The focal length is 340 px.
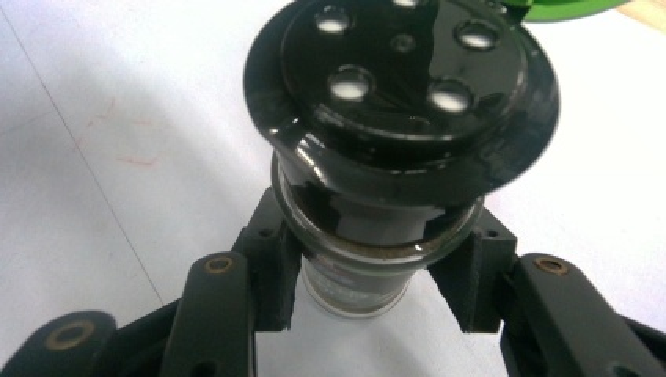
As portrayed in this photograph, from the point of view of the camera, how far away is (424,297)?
131 millimetres

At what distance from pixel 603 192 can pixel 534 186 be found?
0.03 meters

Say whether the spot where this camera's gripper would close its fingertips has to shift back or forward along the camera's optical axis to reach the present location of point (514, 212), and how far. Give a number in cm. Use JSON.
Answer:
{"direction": "forward", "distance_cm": 3.6}

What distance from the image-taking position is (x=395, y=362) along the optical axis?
12.1 cm

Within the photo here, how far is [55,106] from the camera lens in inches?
6.92

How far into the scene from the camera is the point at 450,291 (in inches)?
3.33

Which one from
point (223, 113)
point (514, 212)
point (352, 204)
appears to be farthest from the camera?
point (223, 113)

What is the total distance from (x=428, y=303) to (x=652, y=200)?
0.11m

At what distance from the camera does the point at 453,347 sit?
0.403 feet

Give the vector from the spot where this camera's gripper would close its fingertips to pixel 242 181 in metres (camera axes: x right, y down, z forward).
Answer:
(-0.050, -0.010, 0.043)

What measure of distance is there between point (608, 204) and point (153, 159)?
8.18 inches

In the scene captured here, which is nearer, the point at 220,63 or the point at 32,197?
the point at 32,197

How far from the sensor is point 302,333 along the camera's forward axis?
0.410 ft

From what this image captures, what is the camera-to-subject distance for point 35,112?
0.17 m

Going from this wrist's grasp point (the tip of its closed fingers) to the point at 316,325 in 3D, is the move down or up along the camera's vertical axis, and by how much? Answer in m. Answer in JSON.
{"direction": "down", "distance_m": 0.045}

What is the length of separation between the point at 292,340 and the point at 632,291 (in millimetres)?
132

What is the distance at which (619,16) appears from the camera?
8.17 inches

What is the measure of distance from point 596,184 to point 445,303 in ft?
0.30

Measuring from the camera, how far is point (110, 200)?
15.0 cm

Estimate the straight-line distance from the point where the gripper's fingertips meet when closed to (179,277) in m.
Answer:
0.08

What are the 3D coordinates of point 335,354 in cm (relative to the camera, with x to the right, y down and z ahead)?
(0.1, 5.9, 12.2)

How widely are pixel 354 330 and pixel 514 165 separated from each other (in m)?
0.10

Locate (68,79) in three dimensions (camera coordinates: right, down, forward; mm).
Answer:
(-144, -59, 184)

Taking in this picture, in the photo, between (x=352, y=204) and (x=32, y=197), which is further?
(x=32, y=197)

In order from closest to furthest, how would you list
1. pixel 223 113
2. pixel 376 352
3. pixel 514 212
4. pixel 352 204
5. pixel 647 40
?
pixel 352 204 → pixel 376 352 → pixel 514 212 → pixel 223 113 → pixel 647 40

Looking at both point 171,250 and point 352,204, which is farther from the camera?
point 171,250

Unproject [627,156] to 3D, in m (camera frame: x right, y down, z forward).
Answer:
(0.140, -0.015, 0.161)
